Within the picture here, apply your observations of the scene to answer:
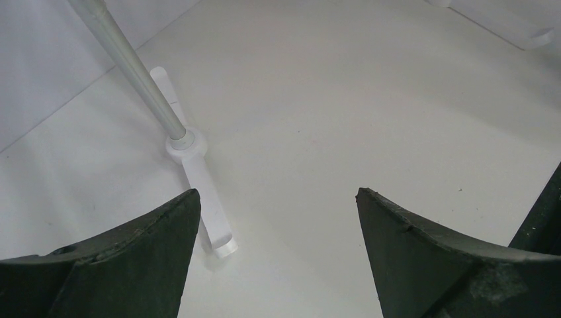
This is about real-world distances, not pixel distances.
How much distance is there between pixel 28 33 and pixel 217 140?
359 mm

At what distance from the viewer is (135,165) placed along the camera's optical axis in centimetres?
45.4

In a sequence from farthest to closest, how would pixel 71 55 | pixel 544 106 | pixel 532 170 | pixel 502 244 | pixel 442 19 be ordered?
pixel 71 55 → pixel 442 19 → pixel 544 106 → pixel 532 170 → pixel 502 244

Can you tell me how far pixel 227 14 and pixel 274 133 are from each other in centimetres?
33.0

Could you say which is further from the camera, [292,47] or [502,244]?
[292,47]

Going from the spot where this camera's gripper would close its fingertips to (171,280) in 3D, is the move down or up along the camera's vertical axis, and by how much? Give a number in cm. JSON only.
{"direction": "down", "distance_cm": 2.8}

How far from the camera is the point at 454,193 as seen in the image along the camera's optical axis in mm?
350

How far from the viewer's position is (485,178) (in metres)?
0.352

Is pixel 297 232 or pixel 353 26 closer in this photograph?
pixel 297 232

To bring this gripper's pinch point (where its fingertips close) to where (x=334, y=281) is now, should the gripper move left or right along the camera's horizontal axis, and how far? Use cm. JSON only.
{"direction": "right", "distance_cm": 6.2}

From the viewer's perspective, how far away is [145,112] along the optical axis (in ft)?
1.658

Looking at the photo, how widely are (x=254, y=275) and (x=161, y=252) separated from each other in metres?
0.267

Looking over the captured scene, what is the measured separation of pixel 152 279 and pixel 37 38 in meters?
0.580

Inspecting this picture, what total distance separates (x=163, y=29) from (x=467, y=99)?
596mm

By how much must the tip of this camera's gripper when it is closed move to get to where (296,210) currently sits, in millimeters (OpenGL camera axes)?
(20, -48, -225)

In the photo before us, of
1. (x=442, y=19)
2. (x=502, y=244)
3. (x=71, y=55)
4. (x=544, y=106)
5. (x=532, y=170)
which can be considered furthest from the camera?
(x=71, y=55)

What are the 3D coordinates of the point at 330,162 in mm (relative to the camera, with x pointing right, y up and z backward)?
(68, -3, -398)

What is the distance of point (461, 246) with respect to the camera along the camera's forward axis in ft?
0.242

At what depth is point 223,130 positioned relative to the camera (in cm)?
45.6

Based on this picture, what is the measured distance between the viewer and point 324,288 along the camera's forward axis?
325 millimetres

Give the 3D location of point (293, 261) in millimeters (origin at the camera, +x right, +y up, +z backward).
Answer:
(14, -123, -345)

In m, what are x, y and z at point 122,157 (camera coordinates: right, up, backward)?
(-0.264, 0.005, -0.467)

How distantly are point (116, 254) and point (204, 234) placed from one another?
321mm

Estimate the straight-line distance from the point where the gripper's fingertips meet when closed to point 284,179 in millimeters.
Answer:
248

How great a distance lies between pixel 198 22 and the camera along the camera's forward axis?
603 millimetres

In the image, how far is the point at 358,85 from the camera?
0.452 m

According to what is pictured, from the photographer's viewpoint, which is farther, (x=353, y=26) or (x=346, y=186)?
(x=353, y=26)
